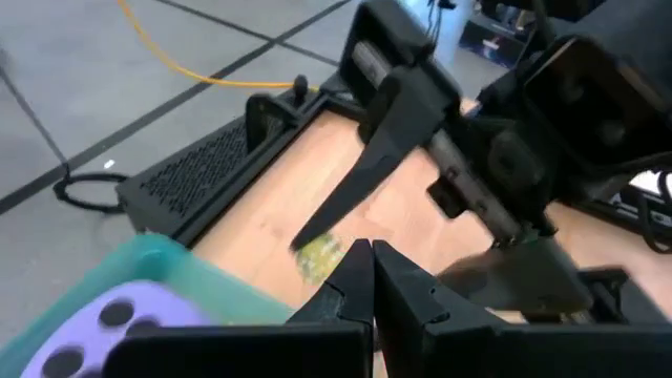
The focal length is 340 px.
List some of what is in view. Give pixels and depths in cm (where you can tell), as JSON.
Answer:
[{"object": "small yellow die", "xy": [316, 255]}, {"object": "purple die", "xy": [96, 326], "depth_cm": 15.9}]

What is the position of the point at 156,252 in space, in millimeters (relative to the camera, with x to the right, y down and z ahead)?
(-120, 40, 223)

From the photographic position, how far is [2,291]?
997 millimetres

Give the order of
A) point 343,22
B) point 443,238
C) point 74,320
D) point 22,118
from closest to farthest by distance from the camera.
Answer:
point 74,320 < point 443,238 < point 22,118 < point 343,22

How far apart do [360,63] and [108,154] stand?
159.7cm

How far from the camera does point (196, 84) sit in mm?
1851

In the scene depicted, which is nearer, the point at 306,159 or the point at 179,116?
the point at 306,159

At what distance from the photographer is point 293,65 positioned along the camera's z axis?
2134 millimetres

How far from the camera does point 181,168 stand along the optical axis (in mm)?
689

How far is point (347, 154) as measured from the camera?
390 millimetres

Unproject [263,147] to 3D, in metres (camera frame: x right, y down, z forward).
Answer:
(-0.078, -0.046, 0.350)

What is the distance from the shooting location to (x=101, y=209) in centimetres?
121.4

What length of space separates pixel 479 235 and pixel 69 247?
4.261 feet

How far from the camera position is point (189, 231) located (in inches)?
11.20

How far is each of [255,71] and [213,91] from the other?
0.322 metres

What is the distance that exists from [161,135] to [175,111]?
190 millimetres

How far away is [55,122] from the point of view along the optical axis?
150.7cm

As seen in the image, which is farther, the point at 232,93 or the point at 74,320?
the point at 232,93
